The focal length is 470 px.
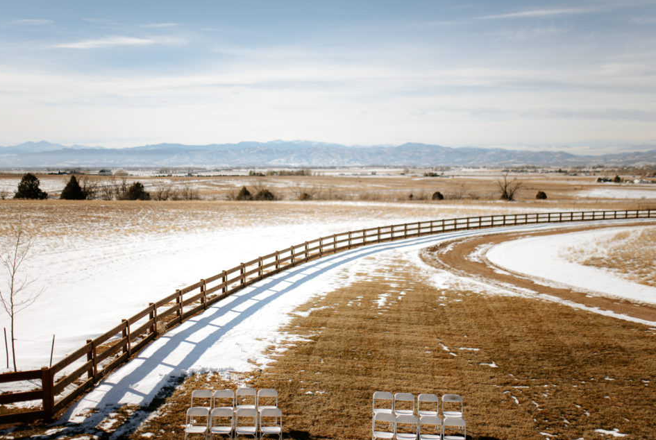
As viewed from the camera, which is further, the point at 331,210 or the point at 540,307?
the point at 331,210

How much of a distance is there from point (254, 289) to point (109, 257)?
13196 mm

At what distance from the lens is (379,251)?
33081 millimetres

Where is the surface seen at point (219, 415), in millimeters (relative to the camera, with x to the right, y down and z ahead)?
(-1924, 3474, 8378)

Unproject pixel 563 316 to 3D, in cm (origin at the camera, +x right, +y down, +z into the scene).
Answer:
(879, 363, 1781)

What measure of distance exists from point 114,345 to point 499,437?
937 cm

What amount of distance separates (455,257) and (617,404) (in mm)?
20286

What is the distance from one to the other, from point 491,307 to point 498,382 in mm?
7530

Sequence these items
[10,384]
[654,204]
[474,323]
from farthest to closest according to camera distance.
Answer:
[654,204]
[474,323]
[10,384]

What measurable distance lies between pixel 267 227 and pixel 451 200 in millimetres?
40965

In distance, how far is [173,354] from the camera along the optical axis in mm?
13099

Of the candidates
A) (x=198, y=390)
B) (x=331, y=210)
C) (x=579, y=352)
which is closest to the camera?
(x=198, y=390)

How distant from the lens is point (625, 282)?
2418 cm

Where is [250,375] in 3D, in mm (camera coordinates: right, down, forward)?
(-1956, 3906, 11881)

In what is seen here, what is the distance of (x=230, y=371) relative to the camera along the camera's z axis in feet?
39.6

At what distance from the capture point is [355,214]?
5711cm

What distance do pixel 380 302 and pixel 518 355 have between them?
673cm

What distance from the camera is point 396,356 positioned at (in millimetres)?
13347

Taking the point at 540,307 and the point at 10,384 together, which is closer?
the point at 10,384

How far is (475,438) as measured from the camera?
9.12m

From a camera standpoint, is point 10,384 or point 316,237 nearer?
point 10,384

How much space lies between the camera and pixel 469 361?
13024 millimetres

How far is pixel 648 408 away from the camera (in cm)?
1044
